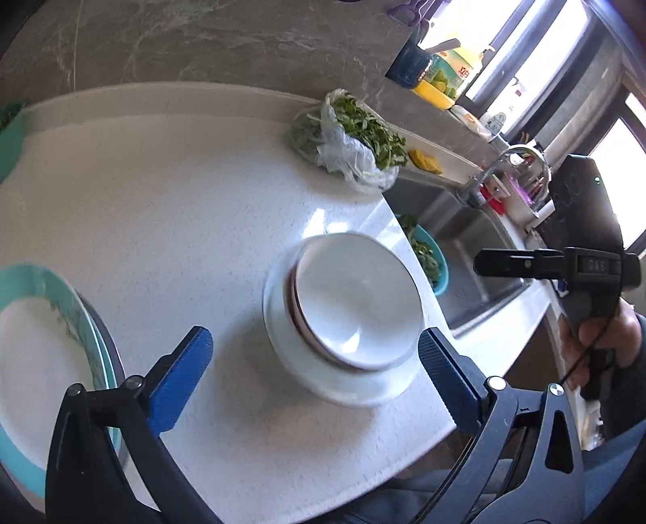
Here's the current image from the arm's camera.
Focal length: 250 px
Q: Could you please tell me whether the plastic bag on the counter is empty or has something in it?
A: The plastic bag has leafy greens in it.
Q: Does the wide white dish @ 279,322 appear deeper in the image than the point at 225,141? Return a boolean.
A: False
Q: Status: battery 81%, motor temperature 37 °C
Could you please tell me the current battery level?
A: The battery is at 81%.
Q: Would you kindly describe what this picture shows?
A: A black gripper reaches over a pale kitchen counter with stacked bowls and plates and a bag of leafy greens, while a person holding another black device stands near the sink.
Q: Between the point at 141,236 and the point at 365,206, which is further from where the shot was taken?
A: The point at 365,206.
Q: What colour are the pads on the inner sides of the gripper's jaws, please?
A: The pads are blue.
